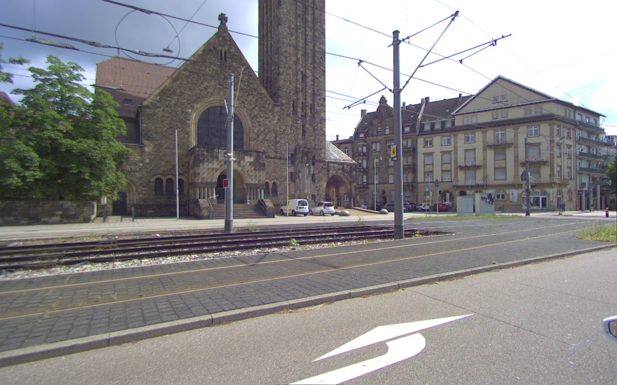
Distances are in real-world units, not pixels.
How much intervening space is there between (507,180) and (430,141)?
1582 centimetres

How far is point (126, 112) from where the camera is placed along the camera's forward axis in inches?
1421

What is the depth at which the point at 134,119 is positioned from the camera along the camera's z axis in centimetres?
3635

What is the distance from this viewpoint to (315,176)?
139ft

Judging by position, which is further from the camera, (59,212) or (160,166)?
(160,166)

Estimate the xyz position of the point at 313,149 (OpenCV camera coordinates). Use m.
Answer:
(0.37, -5.87, 42.14)

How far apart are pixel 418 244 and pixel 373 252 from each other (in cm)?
206

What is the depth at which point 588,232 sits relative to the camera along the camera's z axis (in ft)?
40.3

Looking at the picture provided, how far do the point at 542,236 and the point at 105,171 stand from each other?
2868cm

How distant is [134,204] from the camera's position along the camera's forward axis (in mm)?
31159

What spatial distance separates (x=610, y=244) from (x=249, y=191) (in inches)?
1140

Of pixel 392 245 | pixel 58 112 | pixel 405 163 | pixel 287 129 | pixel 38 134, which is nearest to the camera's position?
pixel 392 245

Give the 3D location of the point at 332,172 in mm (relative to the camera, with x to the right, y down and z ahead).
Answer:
(3247, -3238, 46604)

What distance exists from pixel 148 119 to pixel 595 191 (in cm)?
8263

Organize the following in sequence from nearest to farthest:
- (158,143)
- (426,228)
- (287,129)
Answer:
(426,228) → (158,143) → (287,129)

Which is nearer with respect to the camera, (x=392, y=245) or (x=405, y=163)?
(x=392, y=245)

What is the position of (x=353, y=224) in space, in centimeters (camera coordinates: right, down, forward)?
(242, 166, 1817)

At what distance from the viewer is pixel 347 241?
11.1 meters

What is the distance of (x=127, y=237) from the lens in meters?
12.5

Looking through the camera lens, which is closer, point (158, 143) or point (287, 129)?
point (158, 143)

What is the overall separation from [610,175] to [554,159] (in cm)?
2914

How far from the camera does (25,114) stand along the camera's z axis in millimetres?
23001

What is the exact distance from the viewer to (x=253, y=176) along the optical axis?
33.9 m
